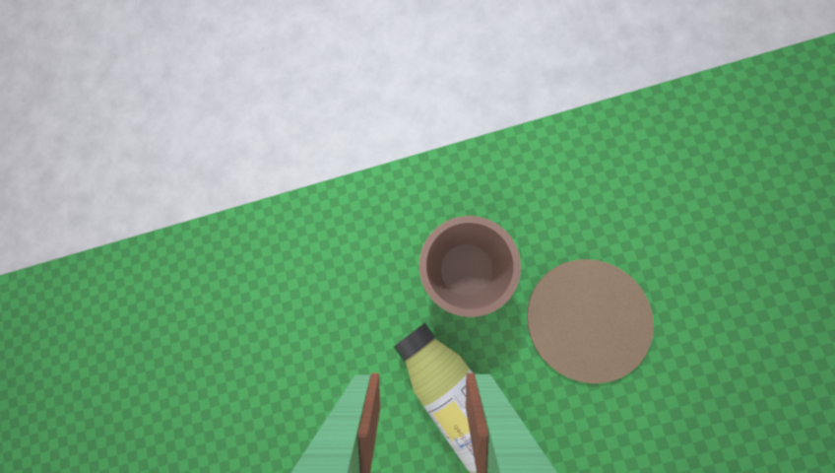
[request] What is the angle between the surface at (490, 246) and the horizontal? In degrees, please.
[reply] 72°
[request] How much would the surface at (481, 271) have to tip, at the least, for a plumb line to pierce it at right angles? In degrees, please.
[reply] 0°
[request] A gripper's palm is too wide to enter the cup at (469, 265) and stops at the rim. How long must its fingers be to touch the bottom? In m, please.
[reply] 0.046 metres
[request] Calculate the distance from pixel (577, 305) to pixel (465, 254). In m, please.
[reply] 0.095 metres
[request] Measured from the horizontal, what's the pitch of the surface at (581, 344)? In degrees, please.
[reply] 0°
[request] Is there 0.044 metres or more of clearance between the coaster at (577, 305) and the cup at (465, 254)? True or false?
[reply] false
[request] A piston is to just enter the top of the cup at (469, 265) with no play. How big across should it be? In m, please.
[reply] 0.059 metres
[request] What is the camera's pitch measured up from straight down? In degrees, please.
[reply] 10°
